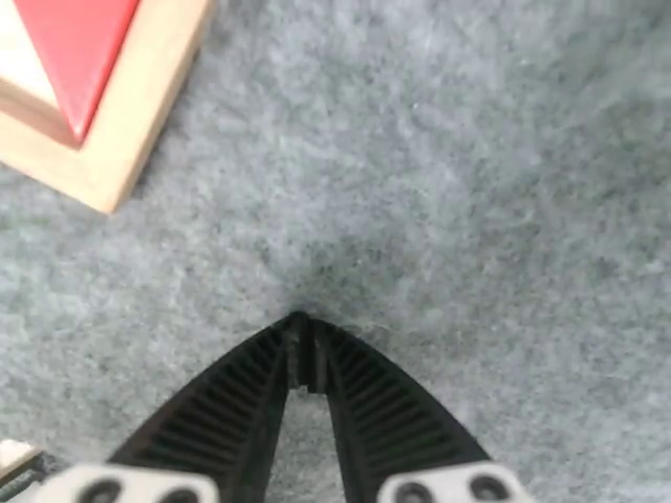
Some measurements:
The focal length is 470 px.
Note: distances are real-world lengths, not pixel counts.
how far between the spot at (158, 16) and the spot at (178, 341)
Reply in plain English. The straight-line distance between the spot at (158, 16) and the spot at (178, 341) is 2.8 in.
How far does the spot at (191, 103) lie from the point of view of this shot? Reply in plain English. Relative to the camera, the spot at (191, 103) sits at a depth of 3.7 in.
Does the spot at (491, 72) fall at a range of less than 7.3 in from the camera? yes
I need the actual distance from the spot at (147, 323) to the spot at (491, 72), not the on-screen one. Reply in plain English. The spot at (491, 72) lies at a distance from the spot at (147, 323) of about 3.7 in.
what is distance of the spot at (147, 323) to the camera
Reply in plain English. The estimated depth of the spot at (147, 323) from the camera is 4.5 in.
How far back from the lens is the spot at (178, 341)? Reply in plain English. The spot at (178, 341) appears at a camera distance of 4.6 in.
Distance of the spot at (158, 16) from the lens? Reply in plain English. Judging by eye, the spot at (158, 16) is 3.2 in from the camera.
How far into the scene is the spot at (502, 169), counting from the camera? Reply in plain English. The spot at (502, 169) lies at roughly 3.9 in from the camera.
